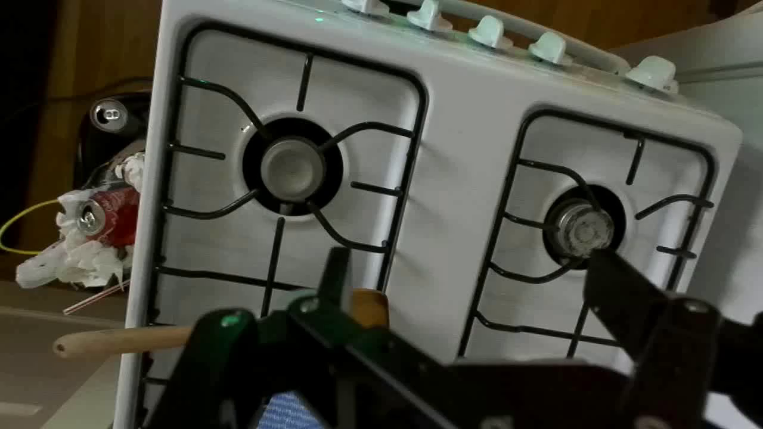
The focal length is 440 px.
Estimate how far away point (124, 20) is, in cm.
127.2
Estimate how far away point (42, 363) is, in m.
1.115
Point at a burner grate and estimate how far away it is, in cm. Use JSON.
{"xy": [634, 134], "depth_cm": 47.3}
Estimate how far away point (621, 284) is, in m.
0.136
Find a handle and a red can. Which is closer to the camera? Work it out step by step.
Handle: at (610, 63), depth ≈ 50.1 cm
Red can: at (107, 213), depth ≈ 64.3 cm
Compare the depths: 50.1 < 64.3
Closer to the camera: handle
